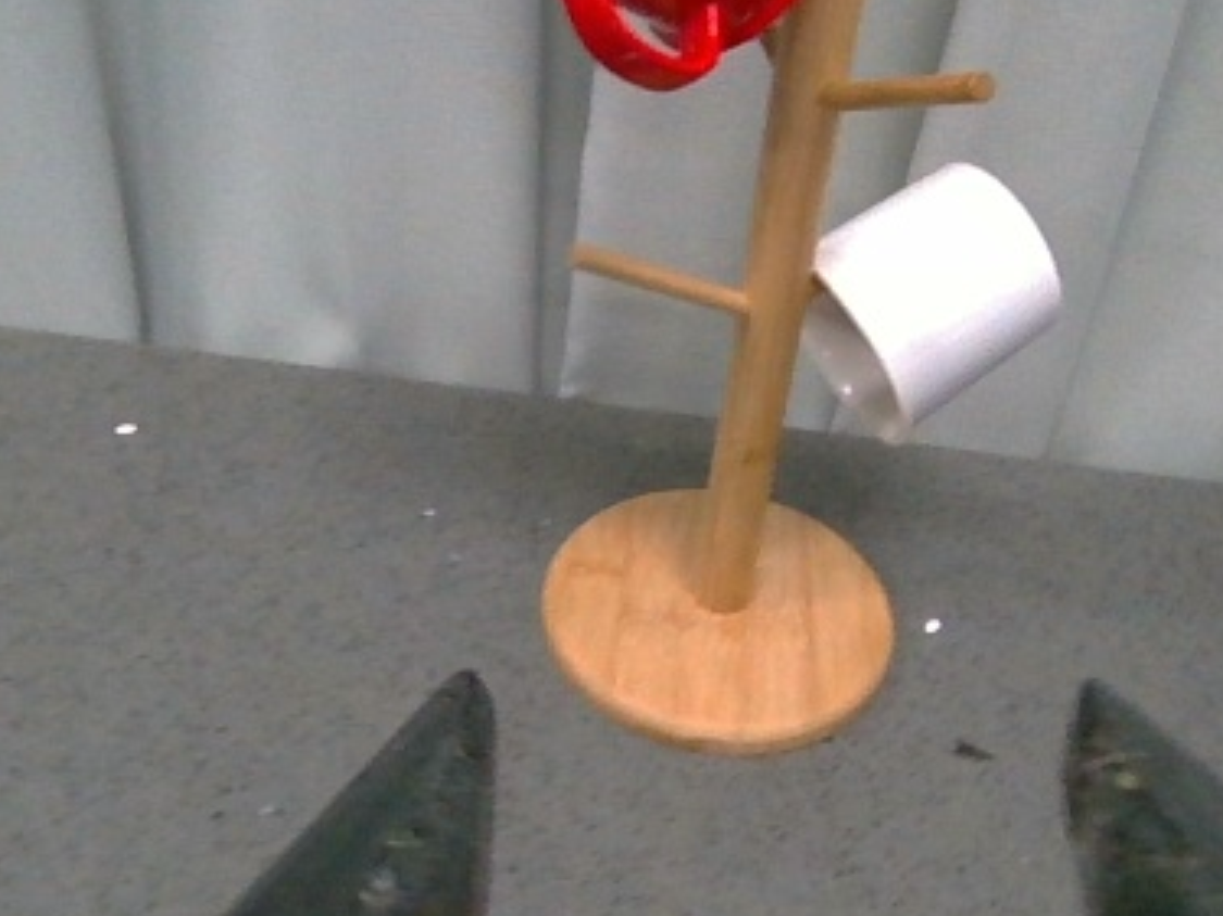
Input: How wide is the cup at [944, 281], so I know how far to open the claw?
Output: 86 mm.
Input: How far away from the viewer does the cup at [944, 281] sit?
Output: 395 mm.
